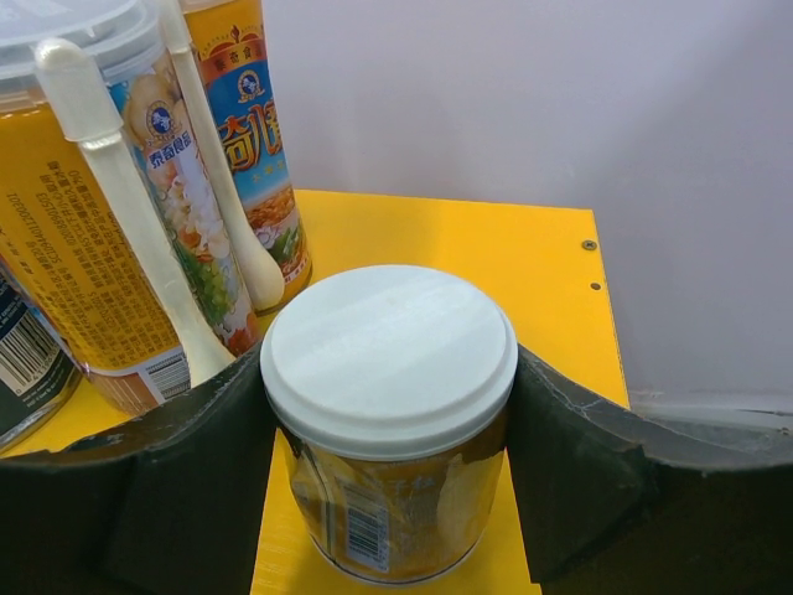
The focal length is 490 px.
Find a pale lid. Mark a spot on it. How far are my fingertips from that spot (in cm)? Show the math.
Where the fingertips would meet: at (390, 353), depth ≈ 14.9 cm
Pale lid: at (389, 362), depth ≈ 10.9 cm
Ahead = object depth − fingertip depth = 10.9 − 14.9 = -4.0 cm
Right of the fingertips ≈ 0.0 cm
Down from the fingertips ≈ -0.3 cm
Straight-line distance = √(ahead² + right² + down²) = √((-4.0)² + 0.0² + (-0.3)²) = 4.0 cm
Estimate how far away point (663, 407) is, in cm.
58.9
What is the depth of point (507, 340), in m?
0.117
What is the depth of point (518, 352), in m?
0.128
